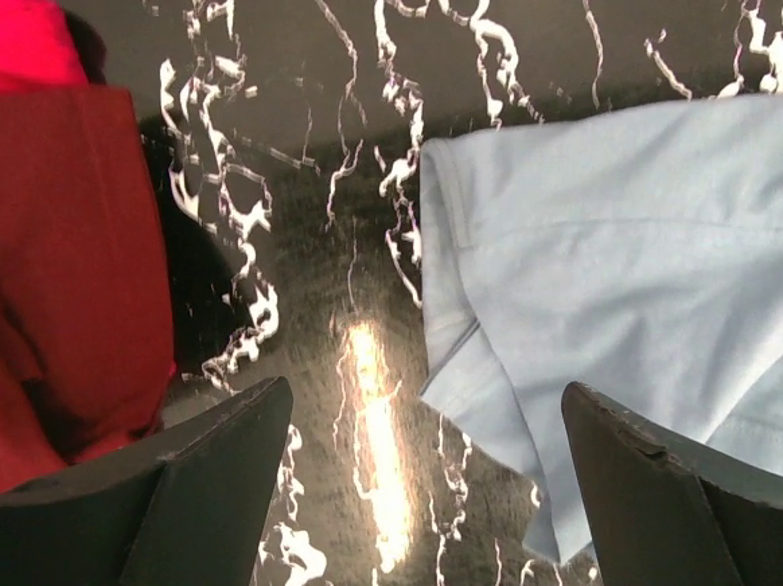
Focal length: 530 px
Relative to the end effector, the cloth at (659,254) falls on the right.
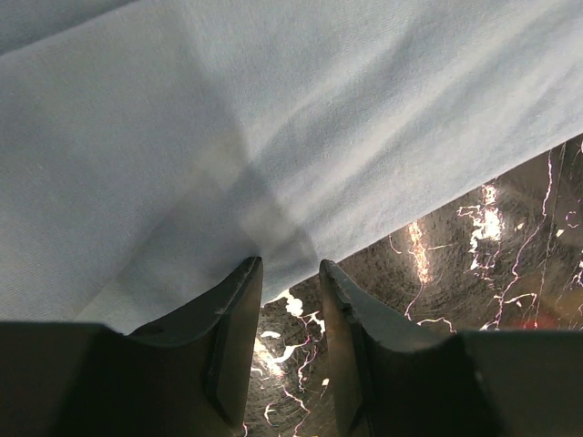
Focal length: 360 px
Relative to the end effector, the cloth at (185,138) falls on the left.
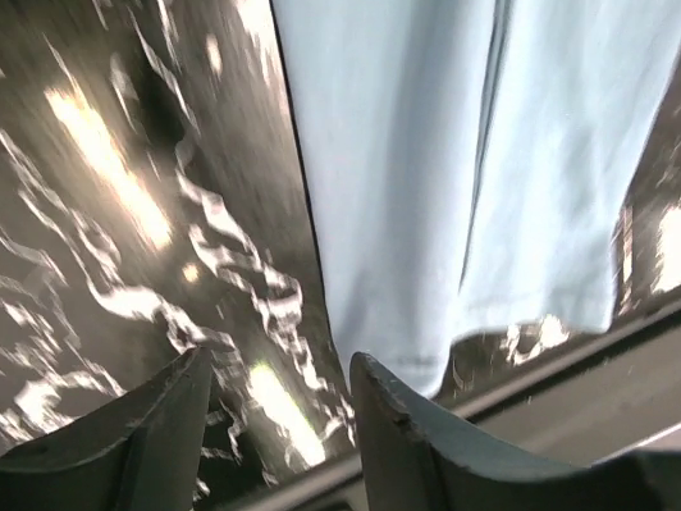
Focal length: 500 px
Relative to the end effector, the cloth at (476,119) falls on the right.
